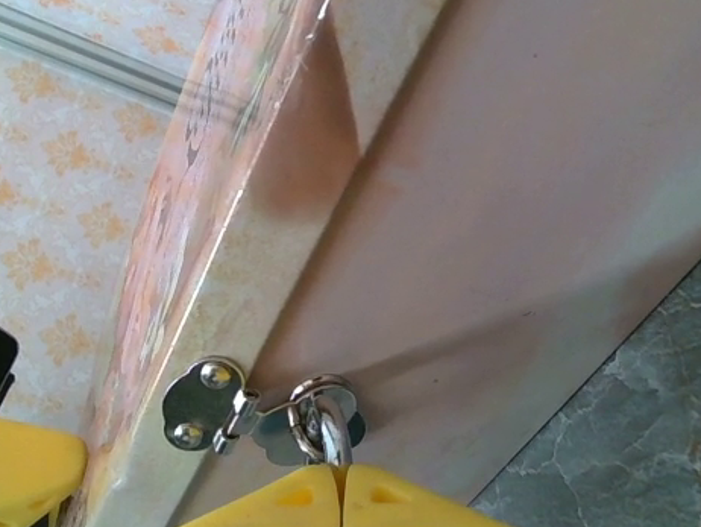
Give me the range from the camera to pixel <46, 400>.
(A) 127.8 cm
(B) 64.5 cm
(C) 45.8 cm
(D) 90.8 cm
B
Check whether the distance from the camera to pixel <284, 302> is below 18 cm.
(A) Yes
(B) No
A
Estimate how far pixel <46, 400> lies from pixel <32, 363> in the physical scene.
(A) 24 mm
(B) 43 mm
B
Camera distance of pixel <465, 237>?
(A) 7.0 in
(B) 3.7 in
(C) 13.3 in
B
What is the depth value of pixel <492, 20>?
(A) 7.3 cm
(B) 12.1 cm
A
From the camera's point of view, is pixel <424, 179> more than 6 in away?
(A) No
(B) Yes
A
